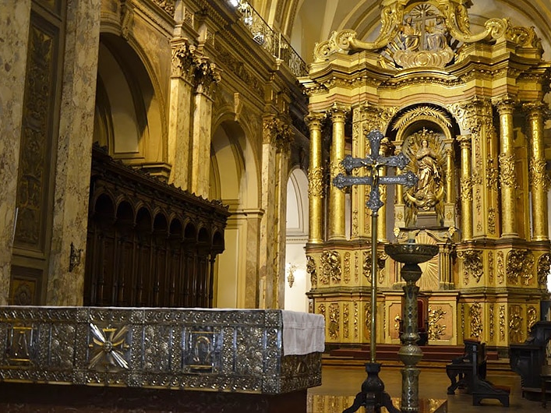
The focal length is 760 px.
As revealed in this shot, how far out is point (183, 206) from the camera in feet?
38.6

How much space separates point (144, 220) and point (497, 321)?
836 centimetres

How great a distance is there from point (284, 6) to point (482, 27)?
6536 mm

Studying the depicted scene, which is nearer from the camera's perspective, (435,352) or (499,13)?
(435,352)

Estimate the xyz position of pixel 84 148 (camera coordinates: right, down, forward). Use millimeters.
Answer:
(-1886, -574, 7549)

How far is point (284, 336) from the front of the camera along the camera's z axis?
4.76 meters

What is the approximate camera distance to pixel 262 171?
1695 cm

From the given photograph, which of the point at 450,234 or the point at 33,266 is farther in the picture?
the point at 450,234

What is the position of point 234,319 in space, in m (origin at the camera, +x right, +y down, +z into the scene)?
(-0.26, 0.72, 4.84)

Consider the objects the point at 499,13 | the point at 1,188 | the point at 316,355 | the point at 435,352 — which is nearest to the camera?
the point at 316,355

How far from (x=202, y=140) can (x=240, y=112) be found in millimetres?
2536

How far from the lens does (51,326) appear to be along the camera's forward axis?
514cm

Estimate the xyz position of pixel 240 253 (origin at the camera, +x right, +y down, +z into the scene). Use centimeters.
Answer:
(-76, 102, 1650)

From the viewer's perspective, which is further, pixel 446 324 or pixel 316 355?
pixel 446 324

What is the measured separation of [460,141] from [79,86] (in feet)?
35.9

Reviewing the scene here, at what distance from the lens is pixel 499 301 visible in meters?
15.7

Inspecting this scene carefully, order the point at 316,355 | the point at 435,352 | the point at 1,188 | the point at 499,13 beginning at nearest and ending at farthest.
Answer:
the point at 316,355
the point at 1,188
the point at 435,352
the point at 499,13

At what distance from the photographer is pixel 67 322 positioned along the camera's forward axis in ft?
16.8

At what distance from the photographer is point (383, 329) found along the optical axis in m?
16.2

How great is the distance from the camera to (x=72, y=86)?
7418 mm

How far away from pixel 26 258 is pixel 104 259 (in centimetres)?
295

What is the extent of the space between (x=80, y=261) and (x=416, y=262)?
3210 millimetres

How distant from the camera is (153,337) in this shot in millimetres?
4961
